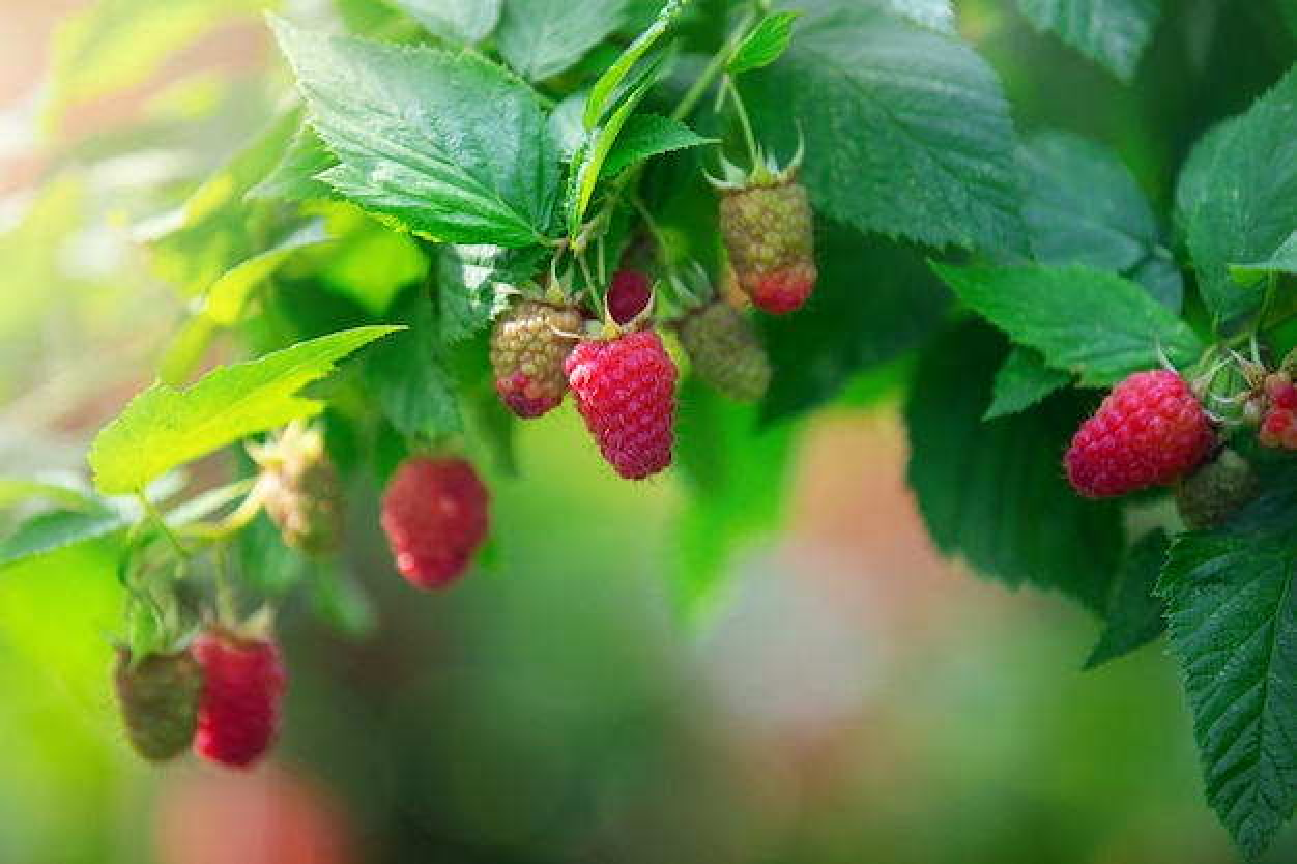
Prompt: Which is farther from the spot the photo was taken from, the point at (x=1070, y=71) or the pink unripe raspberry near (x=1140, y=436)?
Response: The point at (x=1070, y=71)

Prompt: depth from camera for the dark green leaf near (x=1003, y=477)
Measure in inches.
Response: Around 19 in

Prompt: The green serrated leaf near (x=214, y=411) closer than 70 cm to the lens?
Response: Yes

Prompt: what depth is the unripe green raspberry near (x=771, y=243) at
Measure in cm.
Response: Around 40 cm

